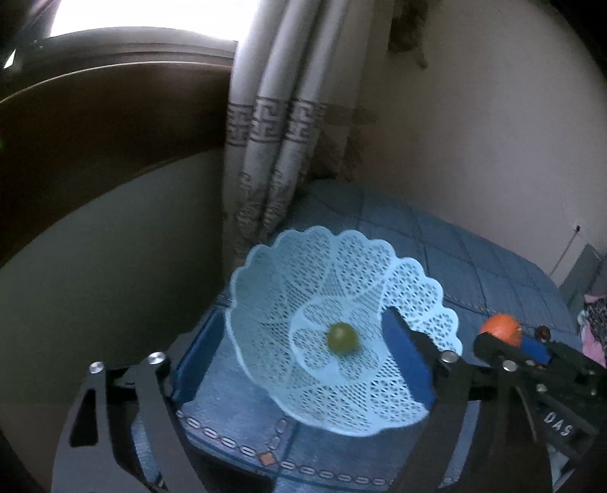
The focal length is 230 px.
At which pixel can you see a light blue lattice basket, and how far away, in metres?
(288, 273), 0.249 metres

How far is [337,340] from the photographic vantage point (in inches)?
7.67

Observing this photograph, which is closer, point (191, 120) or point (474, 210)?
point (191, 120)

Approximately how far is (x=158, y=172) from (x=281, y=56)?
173mm

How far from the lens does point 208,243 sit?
32.5cm

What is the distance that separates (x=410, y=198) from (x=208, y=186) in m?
1.101

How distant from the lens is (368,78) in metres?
0.550

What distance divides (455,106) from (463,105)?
5.2cm

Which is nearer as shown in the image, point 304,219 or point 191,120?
point 191,120

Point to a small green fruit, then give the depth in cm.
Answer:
(342,338), 19.5 cm

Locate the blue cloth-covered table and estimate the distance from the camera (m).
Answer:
(448, 250), 0.392 m

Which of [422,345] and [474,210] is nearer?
[422,345]

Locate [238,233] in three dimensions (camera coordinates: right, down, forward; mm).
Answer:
(-81, -20, 294)

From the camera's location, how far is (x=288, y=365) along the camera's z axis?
0.184 meters

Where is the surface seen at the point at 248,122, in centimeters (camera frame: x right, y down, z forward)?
(-5.6, -13.3, 21.7)

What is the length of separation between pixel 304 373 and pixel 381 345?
8.9cm

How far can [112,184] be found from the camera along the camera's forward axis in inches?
6.07

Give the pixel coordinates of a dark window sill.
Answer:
[114,125]

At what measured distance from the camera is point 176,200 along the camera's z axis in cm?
24.5

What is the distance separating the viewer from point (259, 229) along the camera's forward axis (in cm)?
29.6

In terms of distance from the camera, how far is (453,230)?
48.4 cm
